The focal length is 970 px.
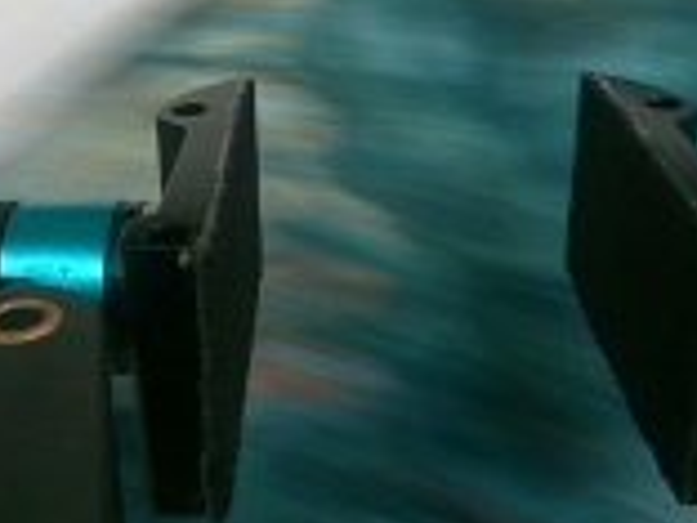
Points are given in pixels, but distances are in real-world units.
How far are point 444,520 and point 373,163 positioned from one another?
0.062m

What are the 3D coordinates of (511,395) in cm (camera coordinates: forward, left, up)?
(14.6, -2.4, -1.9)

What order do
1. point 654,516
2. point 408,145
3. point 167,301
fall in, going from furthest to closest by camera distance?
point 408,145
point 654,516
point 167,301

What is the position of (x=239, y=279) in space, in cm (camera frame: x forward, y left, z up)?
(9.4, 1.1, -0.2)

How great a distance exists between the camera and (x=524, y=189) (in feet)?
0.540

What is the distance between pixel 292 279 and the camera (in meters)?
0.158

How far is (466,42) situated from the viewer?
0.597 ft

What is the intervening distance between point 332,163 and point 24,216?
88 mm

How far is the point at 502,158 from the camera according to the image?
0.168 metres

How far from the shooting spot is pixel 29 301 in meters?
0.074

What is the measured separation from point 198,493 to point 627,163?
0.167 ft

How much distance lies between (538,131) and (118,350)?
10.9 centimetres

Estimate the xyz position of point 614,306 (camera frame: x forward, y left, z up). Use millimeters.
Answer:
(101, -27, -4)

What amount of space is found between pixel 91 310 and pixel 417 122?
0.109m

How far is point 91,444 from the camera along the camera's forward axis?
2.39 inches

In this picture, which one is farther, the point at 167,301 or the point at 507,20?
the point at 507,20

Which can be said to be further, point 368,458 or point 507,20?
point 507,20

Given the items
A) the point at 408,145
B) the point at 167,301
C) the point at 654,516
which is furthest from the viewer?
the point at 408,145

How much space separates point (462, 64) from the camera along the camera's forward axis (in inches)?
7.06

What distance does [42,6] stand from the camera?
19.4cm

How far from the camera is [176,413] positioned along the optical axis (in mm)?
81

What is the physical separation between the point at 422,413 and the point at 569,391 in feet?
0.072

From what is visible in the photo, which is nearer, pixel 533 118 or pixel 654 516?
pixel 654 516
